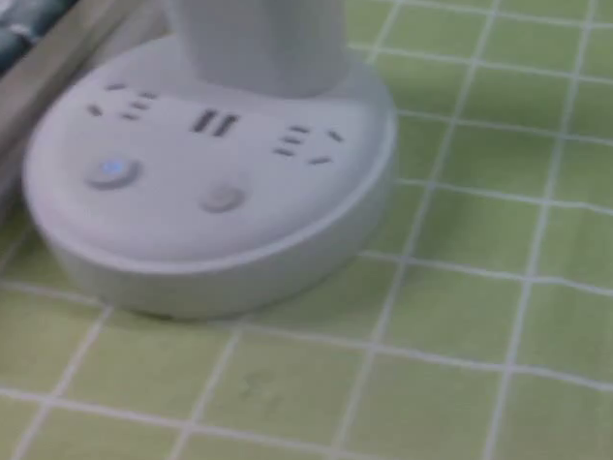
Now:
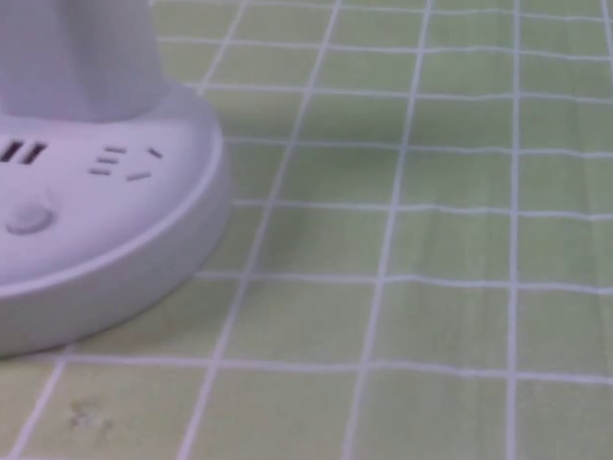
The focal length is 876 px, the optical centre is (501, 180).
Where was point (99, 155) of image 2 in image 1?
[285, 134]
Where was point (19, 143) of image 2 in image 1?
[213, 113]
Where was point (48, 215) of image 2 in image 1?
[238, 195]
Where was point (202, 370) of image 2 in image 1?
[361, 353]
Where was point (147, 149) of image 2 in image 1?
[328, 131]
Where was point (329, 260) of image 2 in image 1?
[483, 252]
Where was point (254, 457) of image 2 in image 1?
[404, 446]
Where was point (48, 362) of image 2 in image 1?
[226, 330]
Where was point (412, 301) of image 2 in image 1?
[557, 306]
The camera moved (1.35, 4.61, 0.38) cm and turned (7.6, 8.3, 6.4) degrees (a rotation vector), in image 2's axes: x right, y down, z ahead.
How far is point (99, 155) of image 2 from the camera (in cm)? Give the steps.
Match in image 1: (285, 134)
Lens distortion: small
Corrected for the turn = (285, 134) rotated by (-7.6, -8.3, -6.4) degrees = (146, 284)
Parallax in y = 284 − 155 = 129 px
Pixels from centre = 284 − 180 = 104 px
Depth = (focal length × move down − pixels from centre × move ahead) / parallax = (876 × 4.61 − 104 × 0.38) / 129 = (4038.36 − 39.52) / 129 = 3998.84 / 129 = 31.0 cm
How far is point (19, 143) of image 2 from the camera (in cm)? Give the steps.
Match in image 1: (213, 113)
Lens distortion: small
Corrected for the turn = (213, 113) rotated by (-7.6, -8.3, -6.4) degrees = (64, 271)
Parallax in y = 271 − 143 = 128 px
Pixels from centre = 271 − 180 = 91 px
Depth = (focal length × move down − pixels from centre × move ahead) / parallax = (876 × 4.61 − 91 × 0.38) / 128 = (4038.36 − 34.58) / 128 = 4003.78 / 128 = 31.3 cm
